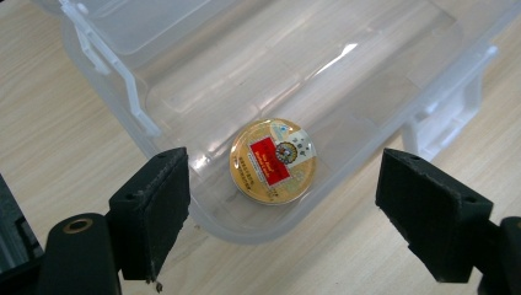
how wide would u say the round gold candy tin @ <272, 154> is Approx. 6.8 cm.
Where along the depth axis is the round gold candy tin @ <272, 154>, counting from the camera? Approx. 21.4 cm.
